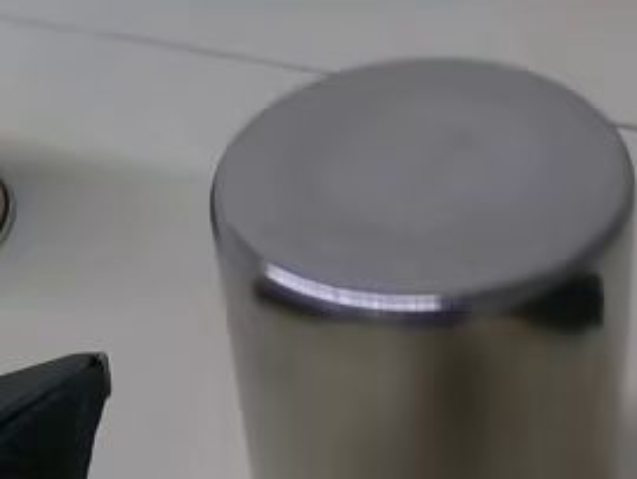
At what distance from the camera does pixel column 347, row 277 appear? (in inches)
Roughly 3.9 inches.

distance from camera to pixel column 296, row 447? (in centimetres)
Roughly 11.4 centimetres.

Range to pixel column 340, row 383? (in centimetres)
Roughly 10.3 centimetres.

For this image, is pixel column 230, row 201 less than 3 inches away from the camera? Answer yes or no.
No.

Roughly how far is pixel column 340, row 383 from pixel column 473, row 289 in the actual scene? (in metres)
Roughly 0.019 metres.

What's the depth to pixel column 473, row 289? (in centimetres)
Roughly 9.5 centimetres.

